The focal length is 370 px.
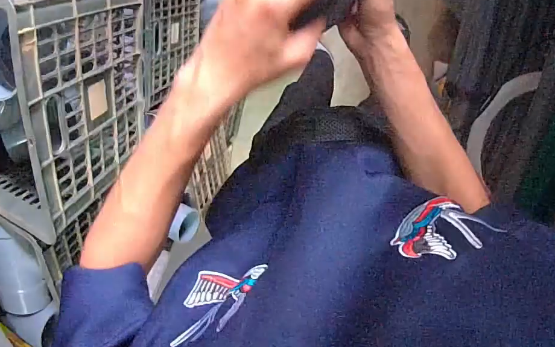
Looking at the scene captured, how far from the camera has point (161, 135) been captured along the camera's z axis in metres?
0.317

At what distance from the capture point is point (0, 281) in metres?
0.596

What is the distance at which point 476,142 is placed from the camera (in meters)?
0.880

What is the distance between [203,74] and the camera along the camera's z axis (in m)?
0.300

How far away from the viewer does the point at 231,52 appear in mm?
290

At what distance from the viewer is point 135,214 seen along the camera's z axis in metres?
0.333

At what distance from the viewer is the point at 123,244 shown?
0.336 meters

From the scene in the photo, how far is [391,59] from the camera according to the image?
0.366 m

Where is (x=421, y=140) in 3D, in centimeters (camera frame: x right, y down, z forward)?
(15.2, -3.3, 37.4)

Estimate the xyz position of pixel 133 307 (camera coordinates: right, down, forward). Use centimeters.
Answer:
(-11.8, 11.3, 28.0)

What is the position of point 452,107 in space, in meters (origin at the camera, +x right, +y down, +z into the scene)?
(0.483, -0.172, 0.935)

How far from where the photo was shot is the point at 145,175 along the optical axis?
32.4cm
